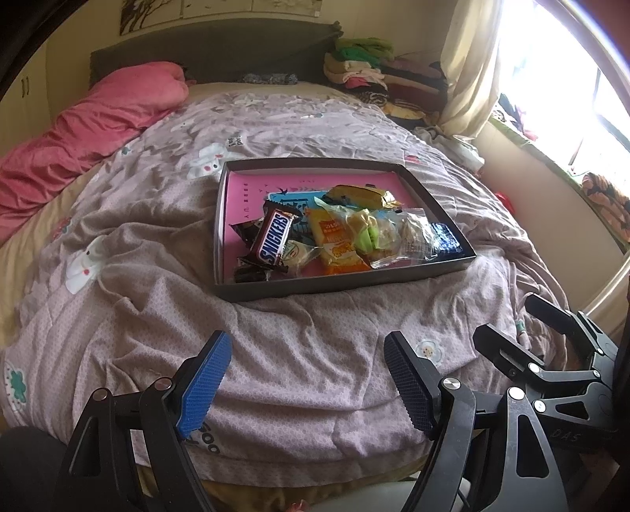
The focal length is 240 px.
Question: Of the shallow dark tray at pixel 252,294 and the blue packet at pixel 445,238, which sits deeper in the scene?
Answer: The blue packet

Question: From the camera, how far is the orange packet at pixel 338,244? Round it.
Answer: Around 10 in

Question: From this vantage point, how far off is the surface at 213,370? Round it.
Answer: Around 4 in

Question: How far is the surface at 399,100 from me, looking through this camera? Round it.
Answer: Around 55 in

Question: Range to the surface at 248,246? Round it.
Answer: Around 9 in

